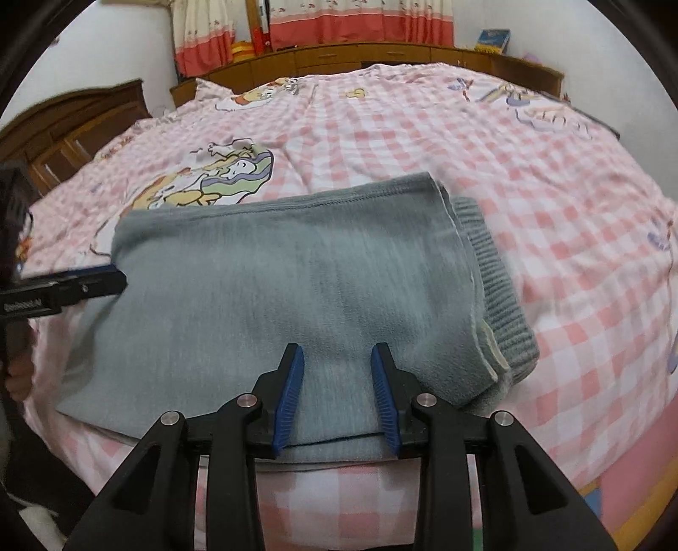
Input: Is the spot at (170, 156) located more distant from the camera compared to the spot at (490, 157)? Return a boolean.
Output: True
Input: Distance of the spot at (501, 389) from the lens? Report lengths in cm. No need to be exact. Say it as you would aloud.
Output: Eight centimetres
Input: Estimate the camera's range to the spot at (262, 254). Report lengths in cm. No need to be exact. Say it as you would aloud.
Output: Fifteen centimetres
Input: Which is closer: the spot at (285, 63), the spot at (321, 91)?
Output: The spot at (321, 91)
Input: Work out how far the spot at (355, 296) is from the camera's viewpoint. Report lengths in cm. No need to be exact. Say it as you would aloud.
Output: Thirteen centimetres
